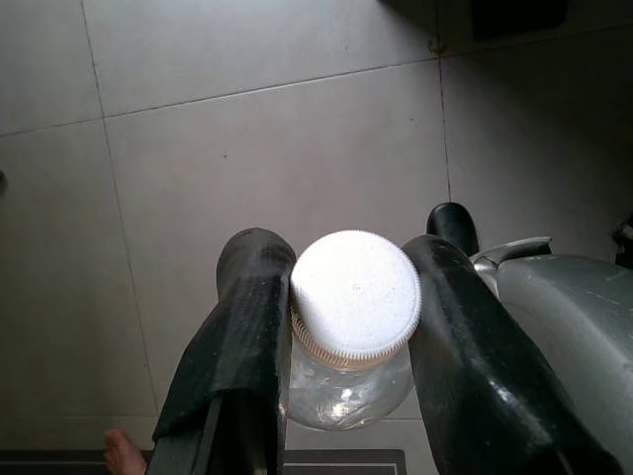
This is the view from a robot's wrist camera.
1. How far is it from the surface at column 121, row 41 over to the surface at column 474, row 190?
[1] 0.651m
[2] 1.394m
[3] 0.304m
1
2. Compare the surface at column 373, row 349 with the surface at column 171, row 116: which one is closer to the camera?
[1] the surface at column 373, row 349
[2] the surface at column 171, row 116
1
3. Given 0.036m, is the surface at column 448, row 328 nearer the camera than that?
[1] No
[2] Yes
1
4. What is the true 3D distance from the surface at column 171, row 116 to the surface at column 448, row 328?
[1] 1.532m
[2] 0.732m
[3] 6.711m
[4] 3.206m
2
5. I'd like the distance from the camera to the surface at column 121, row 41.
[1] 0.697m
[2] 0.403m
1
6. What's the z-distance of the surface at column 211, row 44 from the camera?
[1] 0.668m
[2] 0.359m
1
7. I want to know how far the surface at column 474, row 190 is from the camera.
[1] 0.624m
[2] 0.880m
1
